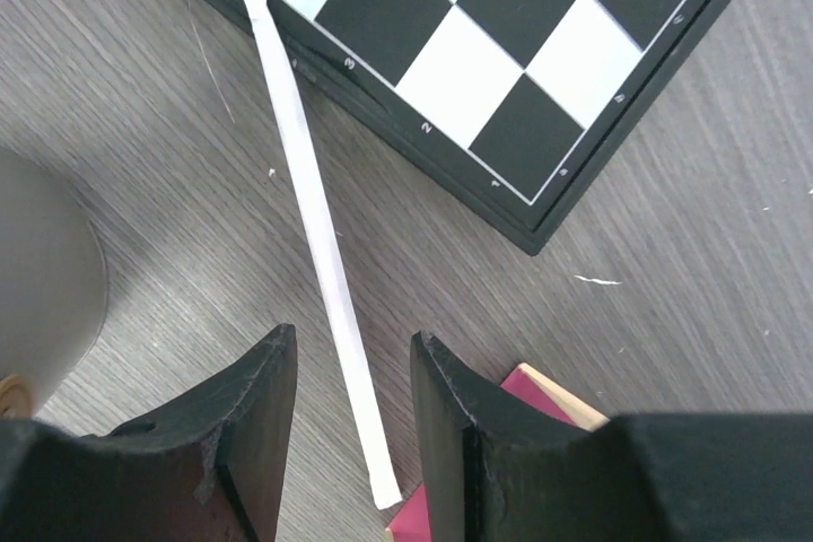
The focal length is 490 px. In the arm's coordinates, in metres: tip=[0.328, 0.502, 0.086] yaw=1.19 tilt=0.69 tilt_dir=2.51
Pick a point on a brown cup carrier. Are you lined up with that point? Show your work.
Brown cup carrier: pixel (7, 403)
Spot straight below the gripper: (330, 298)
Offset right in the image ~ -0.086 m
Offset up in the image ~ -0.003 m
Image right, in the arm's axes = (cos(yaw), sin(yaw)) = (cos(1.19), sin(1.19)) = (0.372, 0.928)
Image up, in the arm's axes = (-sin(yaw), cos(yaw)) = (-0.928, 0.372)
Move = offset right * image right + offset up * image up = -0.086 * (0.372, 0.928) + (-0.003) * (-0.928, 0.372) = (-0.029, -0.081) m
Goal = tip + move = (0.328, 0.502) + (-0.029, -0.081) = (0.299, 0.421) m
Distance to move = sqrt((-0.029)**2 + (-0.081)**2) = 0.086 m
Lined up (within 0.02 m)? 0.086 >= 0.02, so no
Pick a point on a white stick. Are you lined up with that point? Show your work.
White stick: pixel (279, 78)
Spot straight below the gripper: (330, 298)
Offset right in the image ~ -0.017 m
Offset up in the image ~ 0.080 m
Image right, in the arm's axes = (cos(yaw), sin(yaw)) = (cos(1.19), sin(1.19)) = (0.372, 0.928)
Image up, in the arm's axes = (-sin(yaw), cos(yaw)) = (-0.928, 0.372)
Move = offset right * image right + offset up * image up = -0.017 * (0.372, 0.928) + 0.080 * (-0.928, 0.372) = (-0.081, 0.014) m
Goal = tip + move = (0.328, 0.502) + (-0.081, 0.014) = (0.247, 0.516) m
Distance to move = sqrt((-0.081)**2 + 0.014**2) = 0.082 m
Lined up (within 0.02 m)? 0.082 >= 0.02, so no
